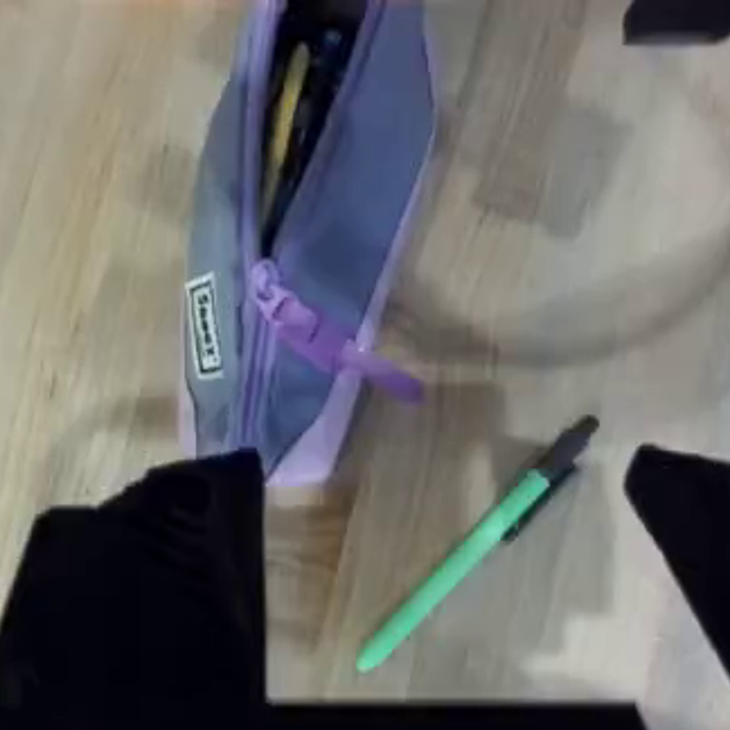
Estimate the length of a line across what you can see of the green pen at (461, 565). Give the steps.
Actual size: about 14.6 cm
Endpoints: (363, 671), (596, 422)
Size in the image = sqrt((596 - 363)^2 + (671 - 422)^2) = 341 px
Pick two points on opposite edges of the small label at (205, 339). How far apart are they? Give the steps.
Actual size: about 3.9 cm
Endpoints: (198, 278), (210, 377)
Size in the image = sqrt((210 - 198)^2 + (377 - 278)^2) = 100 px
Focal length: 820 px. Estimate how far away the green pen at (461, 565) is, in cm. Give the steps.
Depth = focal length * actual size / size in the image = 820 * 14.6 / 341 = 35.1 cm
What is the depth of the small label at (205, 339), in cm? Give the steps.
Depth = focal length * actual size / size in the image = 820 * 3.9 / 100 = 32.0 cm
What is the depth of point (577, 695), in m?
0.349
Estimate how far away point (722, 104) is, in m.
0.362
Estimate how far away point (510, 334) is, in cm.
36.2
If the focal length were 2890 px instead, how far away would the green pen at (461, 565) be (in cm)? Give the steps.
Depth = focal length * actual size / size in the image = 2890 * 14.6 / 341 = 123.7 cm
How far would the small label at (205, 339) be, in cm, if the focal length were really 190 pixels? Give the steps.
Depth = focal length * actual size / size in the image = 190 * 3.9 / 100 = 7.4 cm
